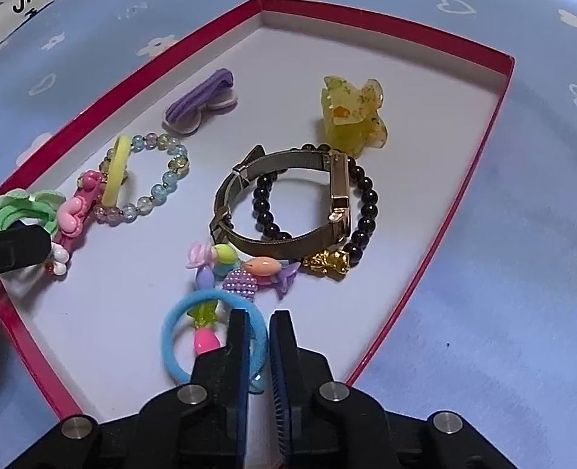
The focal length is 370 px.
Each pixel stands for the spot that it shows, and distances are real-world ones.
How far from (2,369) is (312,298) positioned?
156 mm

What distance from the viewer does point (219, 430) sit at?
7.1 cm

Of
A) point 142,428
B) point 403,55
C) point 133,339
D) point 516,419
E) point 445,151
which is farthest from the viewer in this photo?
point 403,55

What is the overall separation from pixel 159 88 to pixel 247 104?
0.227 ft

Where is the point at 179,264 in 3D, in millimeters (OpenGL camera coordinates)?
(-49, -14, -163)

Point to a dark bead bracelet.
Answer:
[367,195]

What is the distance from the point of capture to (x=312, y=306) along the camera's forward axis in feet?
0.472

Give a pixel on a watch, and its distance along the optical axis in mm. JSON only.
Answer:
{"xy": [284, 202], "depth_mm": 174}

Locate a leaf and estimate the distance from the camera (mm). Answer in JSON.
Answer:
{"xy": [23, 210], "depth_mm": 162}

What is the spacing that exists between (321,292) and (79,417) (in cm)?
10.2

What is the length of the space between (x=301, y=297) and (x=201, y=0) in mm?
365

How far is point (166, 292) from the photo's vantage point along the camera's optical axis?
6.13 inches

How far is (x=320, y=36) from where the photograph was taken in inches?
10.21

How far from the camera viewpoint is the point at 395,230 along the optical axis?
0.158 meters

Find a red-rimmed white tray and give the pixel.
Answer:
(454, 196)

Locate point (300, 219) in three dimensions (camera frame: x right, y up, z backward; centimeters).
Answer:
(0.5, 0.7, -16.8)

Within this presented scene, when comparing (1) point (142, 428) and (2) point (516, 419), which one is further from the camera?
(2) point (516, 419)

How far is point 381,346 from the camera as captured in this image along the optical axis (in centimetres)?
13.1

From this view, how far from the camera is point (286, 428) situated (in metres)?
0.074

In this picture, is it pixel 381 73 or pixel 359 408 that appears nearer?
pixel 359 408

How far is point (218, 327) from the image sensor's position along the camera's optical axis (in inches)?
5.52
